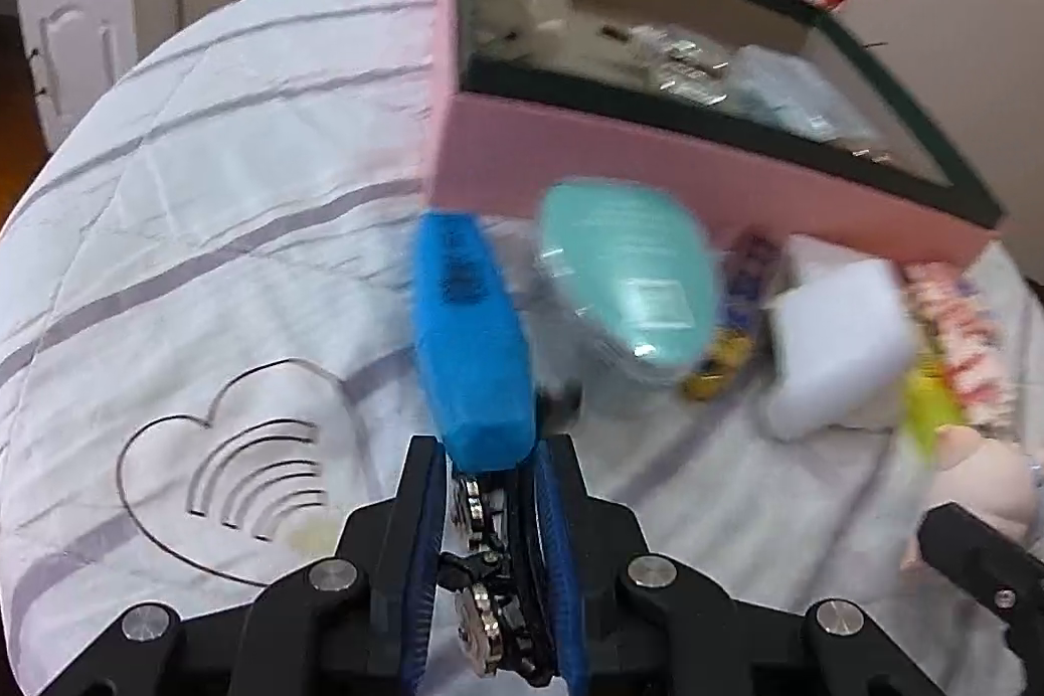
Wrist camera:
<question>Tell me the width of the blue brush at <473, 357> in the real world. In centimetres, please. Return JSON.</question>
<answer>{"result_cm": 2.4}</answer>
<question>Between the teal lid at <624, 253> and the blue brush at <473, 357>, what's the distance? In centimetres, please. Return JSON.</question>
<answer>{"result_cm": 6.2}</answer>
